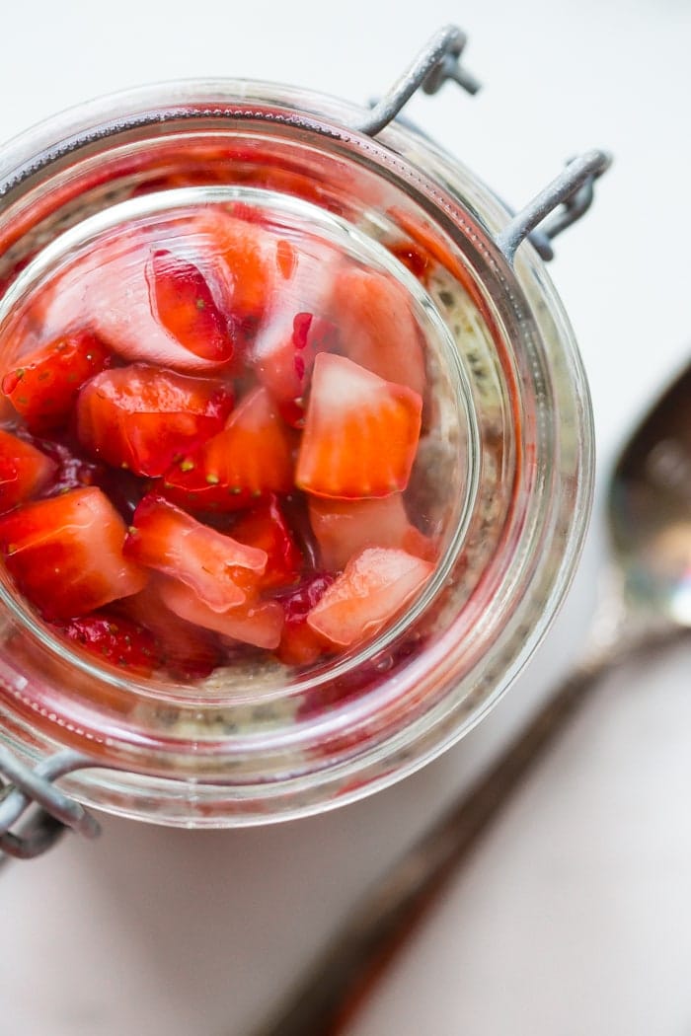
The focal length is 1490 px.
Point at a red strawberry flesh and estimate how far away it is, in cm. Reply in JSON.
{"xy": [149, 415], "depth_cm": 16.5}
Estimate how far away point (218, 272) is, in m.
0.169
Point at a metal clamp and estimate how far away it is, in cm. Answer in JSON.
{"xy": [546, 201], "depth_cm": 16.3}
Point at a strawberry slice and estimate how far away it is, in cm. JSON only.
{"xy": [132, 296], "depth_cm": 16.9}
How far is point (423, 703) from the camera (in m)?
0.170
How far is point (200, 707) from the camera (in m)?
0.174
